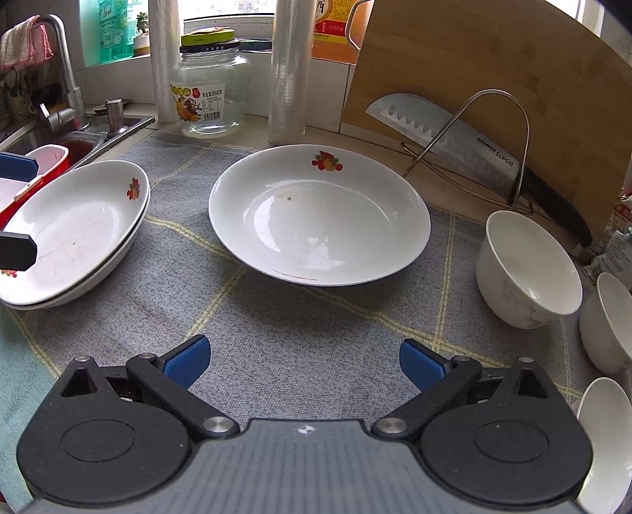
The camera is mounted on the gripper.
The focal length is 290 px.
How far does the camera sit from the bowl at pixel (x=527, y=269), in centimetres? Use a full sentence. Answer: The camera is separated from the bowl at pixel (x=527, y=269) by 22.3 centimetres.
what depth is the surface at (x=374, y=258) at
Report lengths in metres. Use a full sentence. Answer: The range from the camera to the surface at (x=374, y=258) is 0.223 metres.
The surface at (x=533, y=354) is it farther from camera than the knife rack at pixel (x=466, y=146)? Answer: no
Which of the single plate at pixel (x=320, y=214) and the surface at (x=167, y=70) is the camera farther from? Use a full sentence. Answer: Comparing the single plate at pixel (x=320, y=214) with the surface at (x=167, y=70), the object at greater depth is the surface at (x=167, y=70).
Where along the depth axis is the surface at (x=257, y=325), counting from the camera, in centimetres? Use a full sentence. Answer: Measured from the camera, the surface at (x=257, y=325) is 19.3 centimetres away.
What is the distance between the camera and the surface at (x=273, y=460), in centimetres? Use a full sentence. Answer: Relative to the camera, the surface at (x=273, y=460) sits at a depth of 4.4 centimetres.
